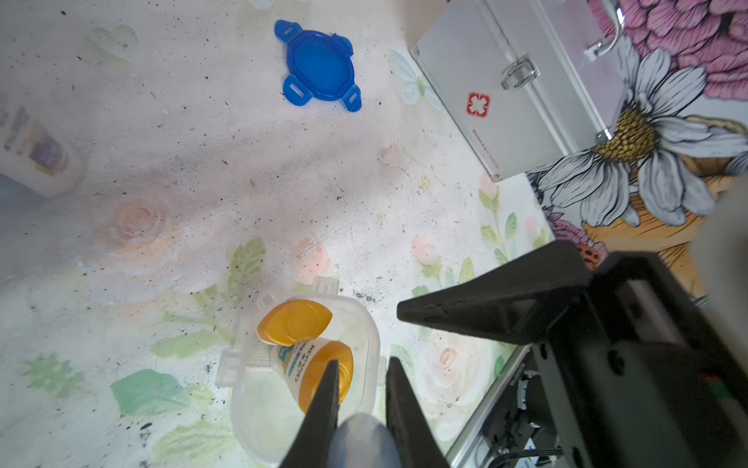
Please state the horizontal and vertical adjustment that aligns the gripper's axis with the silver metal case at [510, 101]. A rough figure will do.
To line the gripper up with the silver metal case at [510, 101] in its own frame, it should move 20 centimetres to the right and 7 centimetres up.

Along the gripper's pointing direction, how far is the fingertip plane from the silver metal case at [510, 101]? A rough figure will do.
Roughly 34 centimetres ahead of the tips.

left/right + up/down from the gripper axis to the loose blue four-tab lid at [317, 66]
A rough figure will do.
It's 6 centimetres to the left and 11 centimetres up in the gripper's frame.

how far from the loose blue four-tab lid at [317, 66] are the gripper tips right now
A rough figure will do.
Distance is 34 centimetres.

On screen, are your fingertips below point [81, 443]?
No.

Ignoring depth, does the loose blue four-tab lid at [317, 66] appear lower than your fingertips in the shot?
No.

